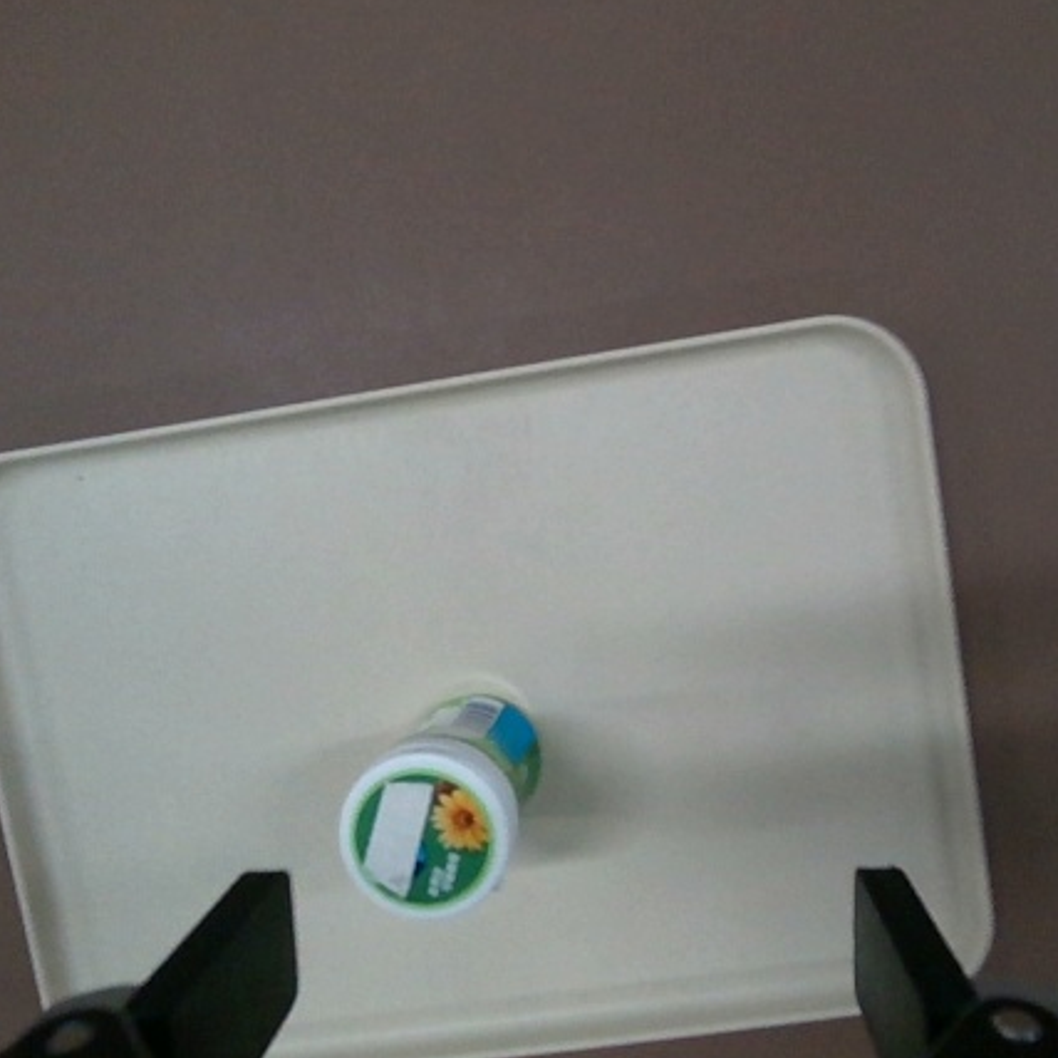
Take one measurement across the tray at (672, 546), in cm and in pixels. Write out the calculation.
Actual span ≈ 27.2 cm
Edge pixels: (418, 384), (528, 1051)
Span in pixels = √((528 − 418)² + (1051 − 384)²) = 676 px
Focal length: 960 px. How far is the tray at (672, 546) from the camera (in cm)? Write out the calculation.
Distance = focal length × actual span / span in pixels = 960 × 27.2 / 676 = 38.6 cm
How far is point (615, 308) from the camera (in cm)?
36.1
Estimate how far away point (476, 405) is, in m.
0.36
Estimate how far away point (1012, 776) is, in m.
0.37
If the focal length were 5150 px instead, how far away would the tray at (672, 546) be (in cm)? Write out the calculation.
Distance = focal length × actual span / span in pixels = 5150 × 27.2 / 676 = 207.2 cm
